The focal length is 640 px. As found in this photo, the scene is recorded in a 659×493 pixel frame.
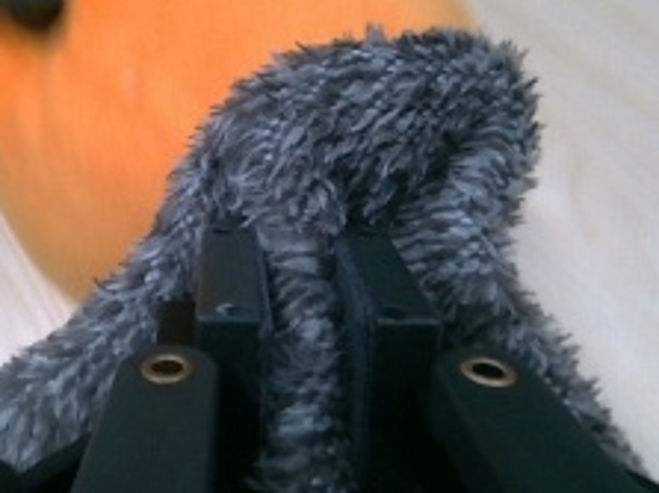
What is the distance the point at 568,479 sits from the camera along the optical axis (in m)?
0.05

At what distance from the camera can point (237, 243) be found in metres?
0.08

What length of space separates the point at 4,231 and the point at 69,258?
10.8 centimetres

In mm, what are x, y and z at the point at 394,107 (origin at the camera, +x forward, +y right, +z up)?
(82, 8, 17)

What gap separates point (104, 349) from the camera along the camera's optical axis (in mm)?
81

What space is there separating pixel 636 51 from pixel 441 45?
0.636 feet

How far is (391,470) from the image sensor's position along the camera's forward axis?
0.08 metres

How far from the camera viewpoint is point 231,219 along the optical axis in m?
0.09

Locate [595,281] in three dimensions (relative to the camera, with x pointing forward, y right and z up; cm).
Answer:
(19.1, 7.2, -0.9)

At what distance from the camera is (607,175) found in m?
0.21

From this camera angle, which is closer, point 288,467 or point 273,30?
point 288,467

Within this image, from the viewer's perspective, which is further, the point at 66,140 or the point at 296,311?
the point at 66,140

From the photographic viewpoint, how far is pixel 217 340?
0.227 ft

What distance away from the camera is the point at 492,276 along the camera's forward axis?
0.292 ft

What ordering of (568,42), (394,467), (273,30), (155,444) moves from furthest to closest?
(568,42) > (273,30) > (394,467) > (155,444)

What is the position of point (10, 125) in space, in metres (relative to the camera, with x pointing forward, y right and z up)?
(0.126, -0.067, 0.026)

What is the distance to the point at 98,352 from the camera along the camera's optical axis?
3.20 inches

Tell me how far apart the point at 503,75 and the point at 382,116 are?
0.02 meters

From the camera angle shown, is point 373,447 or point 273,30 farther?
point 273,30

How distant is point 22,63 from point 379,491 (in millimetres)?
102

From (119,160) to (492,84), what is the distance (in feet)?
0.18

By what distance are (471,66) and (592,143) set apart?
0.497ft

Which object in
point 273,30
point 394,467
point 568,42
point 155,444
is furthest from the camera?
point 568,42
